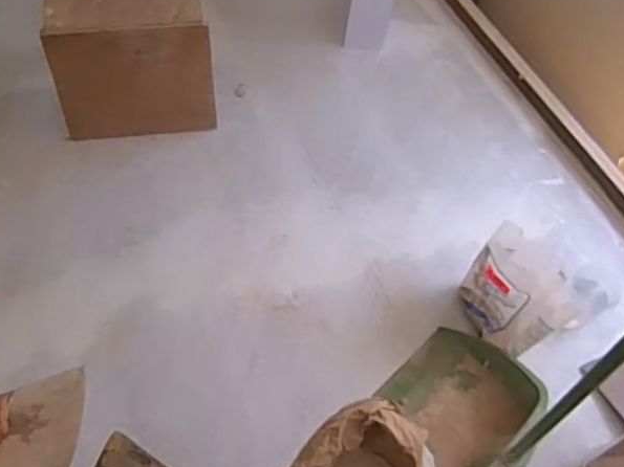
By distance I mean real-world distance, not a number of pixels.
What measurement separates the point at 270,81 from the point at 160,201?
464 millimetres

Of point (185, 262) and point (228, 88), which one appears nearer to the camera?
point (185, 262)

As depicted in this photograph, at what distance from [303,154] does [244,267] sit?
1.098ft

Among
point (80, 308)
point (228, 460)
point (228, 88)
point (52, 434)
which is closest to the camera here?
point (52, 434)

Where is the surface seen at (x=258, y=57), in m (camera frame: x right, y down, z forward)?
(-0.143, -0.463, 1.681)

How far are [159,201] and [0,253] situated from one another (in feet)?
1.084

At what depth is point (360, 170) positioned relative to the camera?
1.487 m

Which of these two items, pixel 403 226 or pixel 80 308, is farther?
pixel 403 226

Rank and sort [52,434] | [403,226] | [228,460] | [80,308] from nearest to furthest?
[52,434], [228,460], [80,308], [403,226]

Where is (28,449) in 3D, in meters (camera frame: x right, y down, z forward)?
(-0.215, 0.163, 0.490)

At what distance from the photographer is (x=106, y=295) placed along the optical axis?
4.086ft

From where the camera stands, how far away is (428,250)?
53.36 inches

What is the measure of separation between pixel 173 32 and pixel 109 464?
998 mm

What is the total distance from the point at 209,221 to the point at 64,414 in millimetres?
855

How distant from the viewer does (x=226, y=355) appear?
1221 mm

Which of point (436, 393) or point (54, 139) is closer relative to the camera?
point (436, 393)

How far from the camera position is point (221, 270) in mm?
1290

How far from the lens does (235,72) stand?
163.0 cm

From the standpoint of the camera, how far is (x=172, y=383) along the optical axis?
1167 millimetres

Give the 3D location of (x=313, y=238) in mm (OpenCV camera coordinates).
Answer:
(-1, 8, 1361)

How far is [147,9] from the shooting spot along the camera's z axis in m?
1.261

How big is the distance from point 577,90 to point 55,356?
1716 mm

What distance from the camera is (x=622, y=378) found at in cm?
126.3
